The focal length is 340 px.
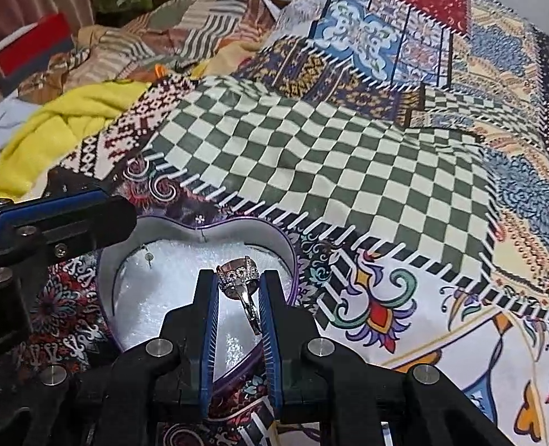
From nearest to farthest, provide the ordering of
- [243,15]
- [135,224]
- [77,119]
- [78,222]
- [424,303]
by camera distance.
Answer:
[78,222] → [135,224] → [424,303] → [77,119] → [243,15]

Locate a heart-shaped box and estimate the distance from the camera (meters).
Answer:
[288,257], 0.166 meters

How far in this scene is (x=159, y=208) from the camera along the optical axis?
8.26 inches

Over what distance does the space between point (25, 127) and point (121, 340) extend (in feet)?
1.181

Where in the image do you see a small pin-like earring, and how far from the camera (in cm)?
[148,257], 17.4 cm

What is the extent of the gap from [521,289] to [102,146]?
0.321m

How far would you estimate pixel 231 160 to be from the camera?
23.4cm

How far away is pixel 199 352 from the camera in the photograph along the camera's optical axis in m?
0.079

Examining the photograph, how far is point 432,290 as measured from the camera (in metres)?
0.163

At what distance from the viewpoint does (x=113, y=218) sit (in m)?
0.122

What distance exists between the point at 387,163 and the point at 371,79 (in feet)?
0.833

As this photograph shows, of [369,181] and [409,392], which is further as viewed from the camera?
[369,181]

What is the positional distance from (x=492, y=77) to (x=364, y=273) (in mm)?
432

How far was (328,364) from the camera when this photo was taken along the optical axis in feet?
0.248

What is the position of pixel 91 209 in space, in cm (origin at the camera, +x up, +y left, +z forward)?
(0.4, 6.6, 11.2)

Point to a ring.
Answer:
(241, 281)

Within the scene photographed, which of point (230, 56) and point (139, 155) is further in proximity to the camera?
point (230, 56)

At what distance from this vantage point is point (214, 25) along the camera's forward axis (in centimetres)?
80.5

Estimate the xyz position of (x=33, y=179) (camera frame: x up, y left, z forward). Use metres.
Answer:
(0.045, 0.268, 0.314)

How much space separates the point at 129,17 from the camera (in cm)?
124.6
